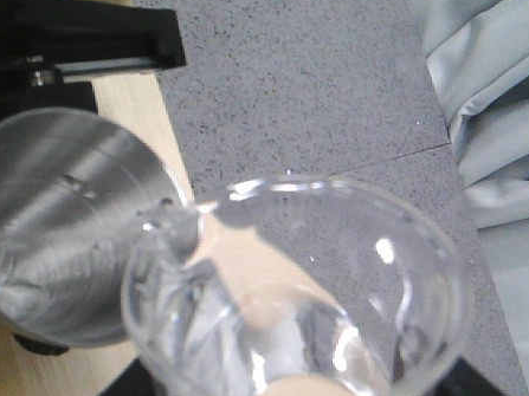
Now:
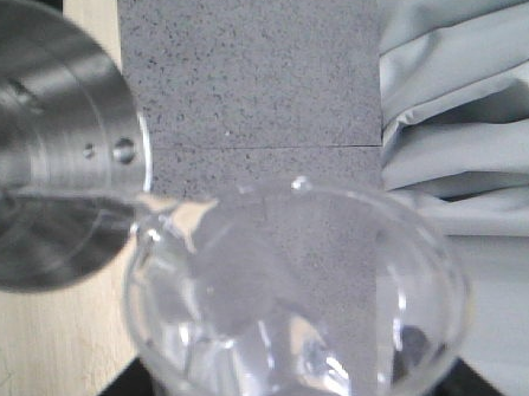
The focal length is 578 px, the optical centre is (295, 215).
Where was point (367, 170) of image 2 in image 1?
[441, 171]
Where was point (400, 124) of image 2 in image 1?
[464, 117]
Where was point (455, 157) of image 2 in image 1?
[527, 135]
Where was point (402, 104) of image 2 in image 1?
[461, 97]
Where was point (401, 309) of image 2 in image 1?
moved
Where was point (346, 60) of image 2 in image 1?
[391, 72]
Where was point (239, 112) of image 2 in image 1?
[296, 150]
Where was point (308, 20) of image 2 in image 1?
[343, 46]
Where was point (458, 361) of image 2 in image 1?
on the gripper
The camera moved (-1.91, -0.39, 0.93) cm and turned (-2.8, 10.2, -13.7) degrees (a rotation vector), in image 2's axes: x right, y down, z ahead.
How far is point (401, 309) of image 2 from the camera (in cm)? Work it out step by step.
Match in image 1: it moved, so can't triangulate
Depth ≈ 12.0 cm
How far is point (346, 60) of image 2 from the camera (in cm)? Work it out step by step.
Match in image 1: (391, 72)
Lens distortion: small
Without the rotation = (391, 72) rotated by (2.8, -10.2, 13.7) degrees = (323, 59)
Shift in x = 323 − 346 = -23 px
Pixels from centre = 323 − 295 = 28 px
Depth = (focal length × move right − pixels from centre × move ahead) ÷ shift = (578 × (-1.91) − 28 × 0.93) ÷ (-23) = (-1103.98 − 26.04) ÷ (-23) = -1130.02 ÷ (-23) = 49.1 cm
